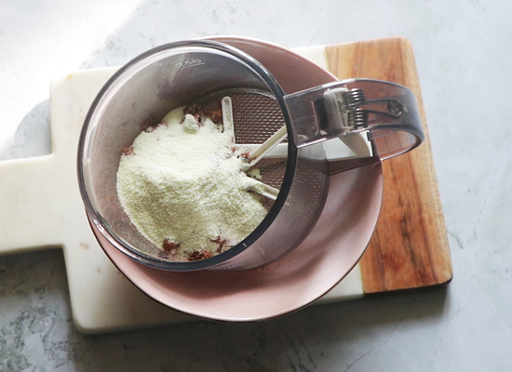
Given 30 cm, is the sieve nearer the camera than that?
no
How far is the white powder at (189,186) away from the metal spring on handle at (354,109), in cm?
roughly 9.0 cm
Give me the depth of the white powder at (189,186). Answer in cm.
roughly 40.6 cm
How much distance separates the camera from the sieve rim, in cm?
roughly 42.0 cm
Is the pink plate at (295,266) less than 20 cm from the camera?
no
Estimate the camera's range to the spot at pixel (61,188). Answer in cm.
roughly 47.7 cm
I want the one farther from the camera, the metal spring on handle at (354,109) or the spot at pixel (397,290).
the spot at pixel (397,290)
